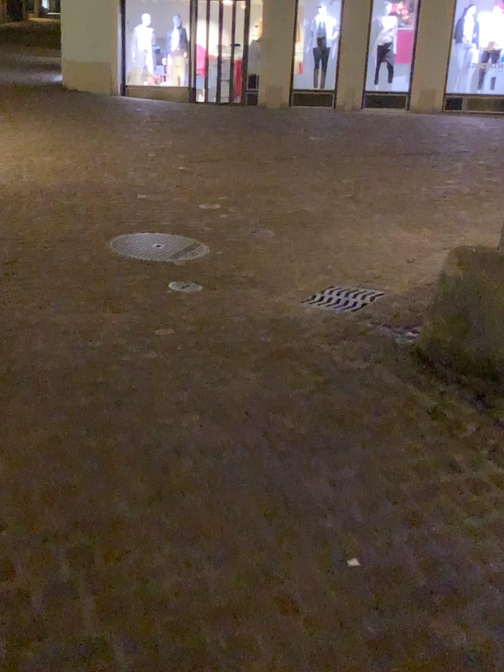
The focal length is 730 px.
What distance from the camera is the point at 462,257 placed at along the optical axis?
3428 millimetres

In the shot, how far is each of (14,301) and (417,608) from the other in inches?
104

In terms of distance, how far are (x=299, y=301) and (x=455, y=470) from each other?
5.78 feet

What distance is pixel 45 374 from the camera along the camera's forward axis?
2.99 m

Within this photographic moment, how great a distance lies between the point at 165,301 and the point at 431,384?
4.96 ft

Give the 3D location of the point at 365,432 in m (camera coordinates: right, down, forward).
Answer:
(0.43, 0.37, 2.78)

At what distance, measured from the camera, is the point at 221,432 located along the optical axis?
2.67 meters

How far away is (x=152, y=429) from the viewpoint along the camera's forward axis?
2.64 metres

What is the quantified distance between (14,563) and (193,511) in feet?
1.82

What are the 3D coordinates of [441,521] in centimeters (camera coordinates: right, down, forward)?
(59, 58, 230)

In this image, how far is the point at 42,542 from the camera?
78.1 inches

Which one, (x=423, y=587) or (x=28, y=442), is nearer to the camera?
(x=423, y=587)

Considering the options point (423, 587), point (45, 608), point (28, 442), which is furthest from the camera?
point (28, 442)

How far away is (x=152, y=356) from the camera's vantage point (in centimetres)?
324

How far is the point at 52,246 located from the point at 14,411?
2.29 m

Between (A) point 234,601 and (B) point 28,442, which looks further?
(B) point 28,442

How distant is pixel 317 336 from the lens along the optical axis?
364 centimetres

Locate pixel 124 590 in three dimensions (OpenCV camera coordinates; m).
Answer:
(-0.33, 0.65, 1.84)

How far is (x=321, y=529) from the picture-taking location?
7.20ft

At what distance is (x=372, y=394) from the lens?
121 inches

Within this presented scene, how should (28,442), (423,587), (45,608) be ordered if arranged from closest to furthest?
(45,608)
(423,587)
(28,442)

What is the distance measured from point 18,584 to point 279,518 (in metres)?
0.80
